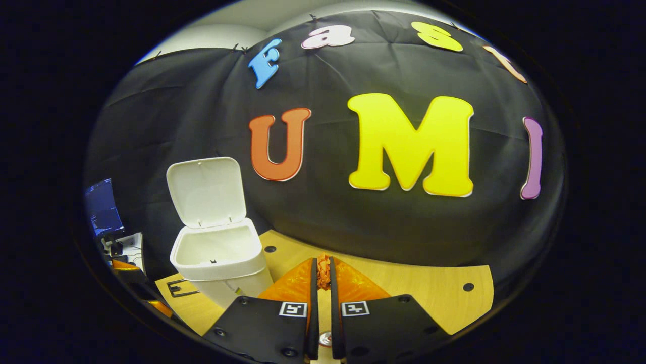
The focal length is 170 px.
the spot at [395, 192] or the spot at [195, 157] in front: spot at [395, 192]
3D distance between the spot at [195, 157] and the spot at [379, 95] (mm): 934
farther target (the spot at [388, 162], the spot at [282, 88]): spot at [282, 88]
